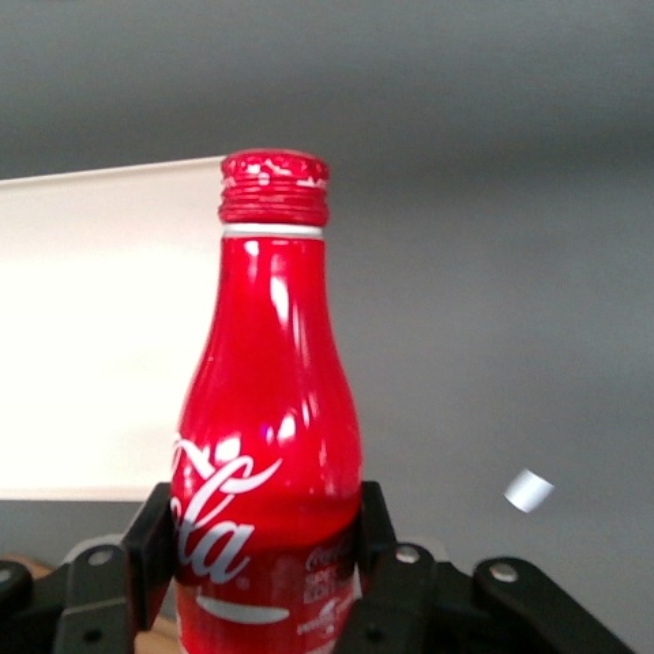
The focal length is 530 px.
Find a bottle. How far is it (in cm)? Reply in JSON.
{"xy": [267, 436], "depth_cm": 11.5}
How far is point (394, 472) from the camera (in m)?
0.41
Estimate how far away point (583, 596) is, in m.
0.40
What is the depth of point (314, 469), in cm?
11.6
